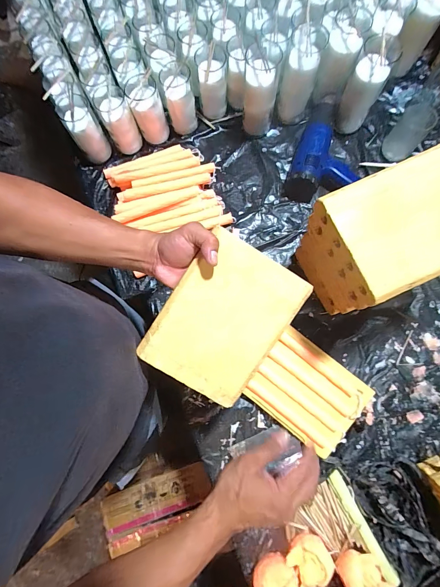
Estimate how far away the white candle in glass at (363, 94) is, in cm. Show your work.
Edge pixels: (380, 55), (339, 133)
True size: about 18.9 cm
Apparent size = sqrt((380 - 339)^2 + (133 - 55)^2) = 88 px
Focal length: about 280 px
Depth = focal length * true size / apparent size = 280 * 18.9 / 88 = 60.1 cm
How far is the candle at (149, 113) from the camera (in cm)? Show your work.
Edge pixels: (135, 76), (160, 144)
True size: about 16.8 cm
Apparent size = sqrt((160 - 135)^2 + (144 - 76)^2) = 72 px
Depth = focal length * true size / apparent size = 280 * 16.8 / 72 = 65.3 cm
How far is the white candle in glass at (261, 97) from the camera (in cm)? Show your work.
Edge pixels: (261, 58), (257, 136)
True size: about 17.4 cm
Apparent size = sqrt((261 - 257)^2 + (136 - 58)^2) = 78 px
Depth = focal length * true size / apparent size = 280 * 17.4 / 78 = 62.5 cm
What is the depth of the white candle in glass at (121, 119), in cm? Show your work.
Edge pixels: (100, 86), (131, 155)
True size: about 17.0 cm
Apparent size = sqrt((131 - 100)^2 + (155 - 86)^2) = 76 px
Depth = focal length * true size / apparent size = 280 * 17.0 / 76 = 62.6 cm
